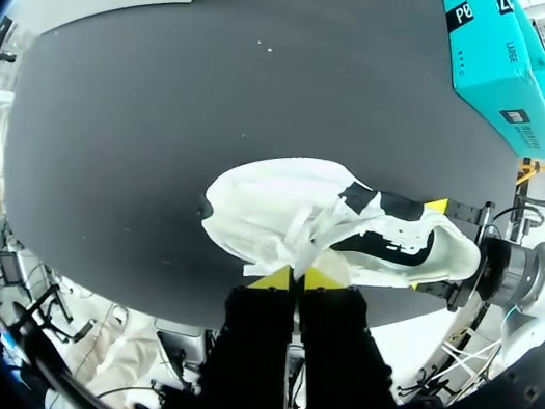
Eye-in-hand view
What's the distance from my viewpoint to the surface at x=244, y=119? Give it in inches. 8.1
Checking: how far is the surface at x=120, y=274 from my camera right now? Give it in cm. 22.5
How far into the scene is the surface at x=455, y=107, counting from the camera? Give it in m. 0.230
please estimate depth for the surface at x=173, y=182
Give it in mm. 211
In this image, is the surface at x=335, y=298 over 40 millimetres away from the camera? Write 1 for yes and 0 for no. 1
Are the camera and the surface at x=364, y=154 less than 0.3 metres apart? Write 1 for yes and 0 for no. 1
